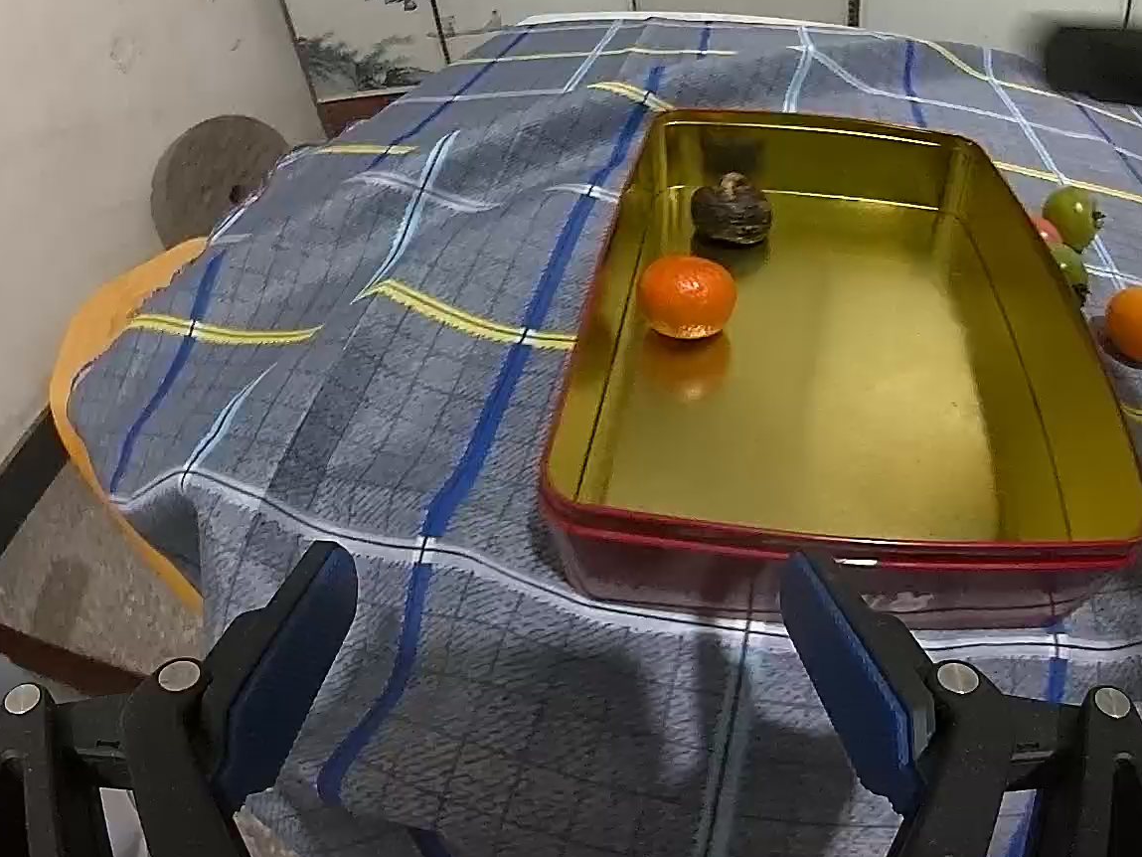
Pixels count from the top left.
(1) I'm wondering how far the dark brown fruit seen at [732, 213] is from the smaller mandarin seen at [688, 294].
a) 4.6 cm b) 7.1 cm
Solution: b
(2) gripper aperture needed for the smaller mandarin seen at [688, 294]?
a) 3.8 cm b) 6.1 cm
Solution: a
